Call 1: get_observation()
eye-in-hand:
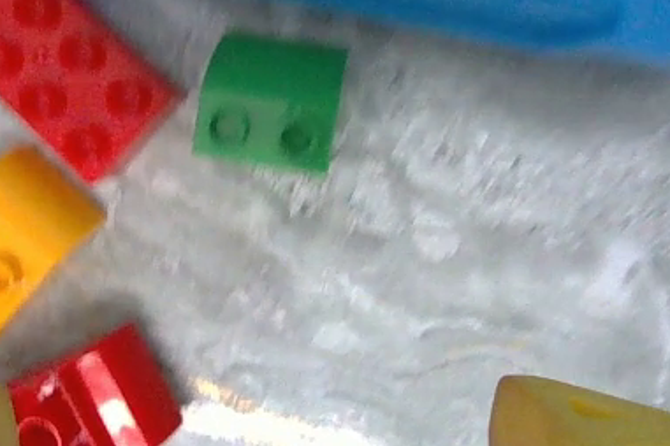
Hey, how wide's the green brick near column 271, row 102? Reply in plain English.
It's about 3.1 centimetres across.
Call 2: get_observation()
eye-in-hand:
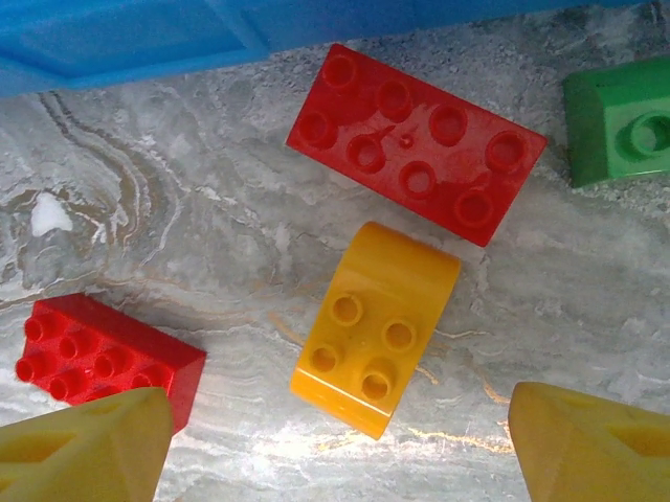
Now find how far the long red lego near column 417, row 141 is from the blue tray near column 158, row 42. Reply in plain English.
7.4 centimetres or so.
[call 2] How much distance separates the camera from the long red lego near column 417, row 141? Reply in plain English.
The camera is 10.9 centimetres from the long red lego near column 417, row 141.
